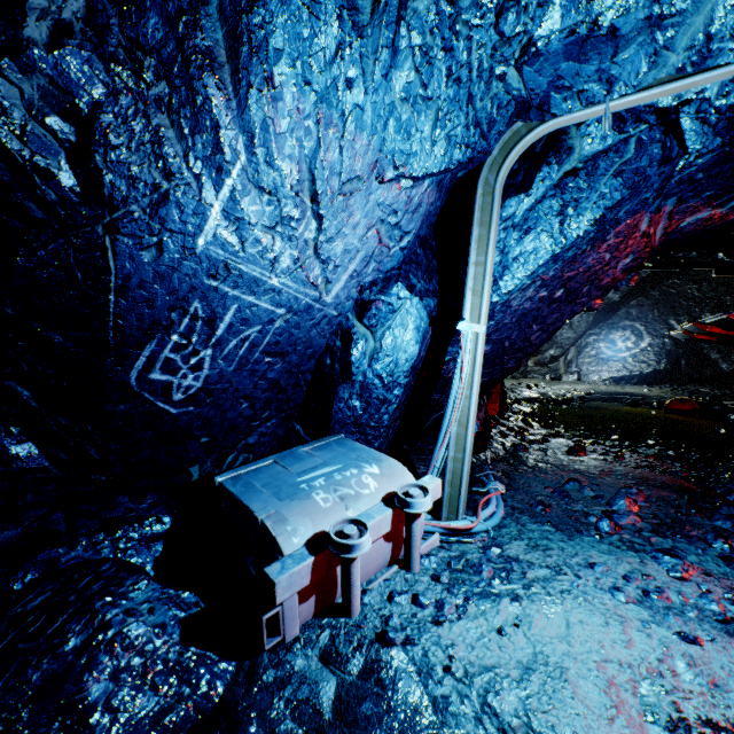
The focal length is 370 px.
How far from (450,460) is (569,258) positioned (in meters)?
2.25

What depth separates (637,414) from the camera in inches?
418

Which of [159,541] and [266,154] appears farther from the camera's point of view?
[159,541]

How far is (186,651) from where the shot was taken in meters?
2.05

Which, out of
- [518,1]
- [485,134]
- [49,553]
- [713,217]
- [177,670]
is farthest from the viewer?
[713,217]

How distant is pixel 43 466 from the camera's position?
9.70ft

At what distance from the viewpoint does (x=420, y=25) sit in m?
2.26

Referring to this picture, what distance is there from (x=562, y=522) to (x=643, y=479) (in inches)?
83.5

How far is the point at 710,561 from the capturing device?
305 centimetres

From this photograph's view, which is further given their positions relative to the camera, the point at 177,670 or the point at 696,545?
the point at 696,545

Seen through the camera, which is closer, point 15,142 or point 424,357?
point 15,142

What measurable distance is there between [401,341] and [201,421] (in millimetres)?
2026

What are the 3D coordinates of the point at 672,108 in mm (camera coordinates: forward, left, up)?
(2914, -2427, 2054)

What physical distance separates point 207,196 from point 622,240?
372 centimetres

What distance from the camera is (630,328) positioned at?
54.5ft

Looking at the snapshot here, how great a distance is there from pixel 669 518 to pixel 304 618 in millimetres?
3827

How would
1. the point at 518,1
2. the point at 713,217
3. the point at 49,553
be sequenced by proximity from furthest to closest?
1. the point at 713,217
2. the point at 49,553
3. the point at 518,1

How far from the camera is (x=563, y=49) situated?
2.49 m

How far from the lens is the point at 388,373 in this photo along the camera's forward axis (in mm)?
3717

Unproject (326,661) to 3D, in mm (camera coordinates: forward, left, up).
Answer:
(2125, 236, -1703)

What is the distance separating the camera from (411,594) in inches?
103

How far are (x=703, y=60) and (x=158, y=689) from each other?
500 centimetres

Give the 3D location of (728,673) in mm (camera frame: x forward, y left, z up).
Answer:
(2043, -2014, -1708)
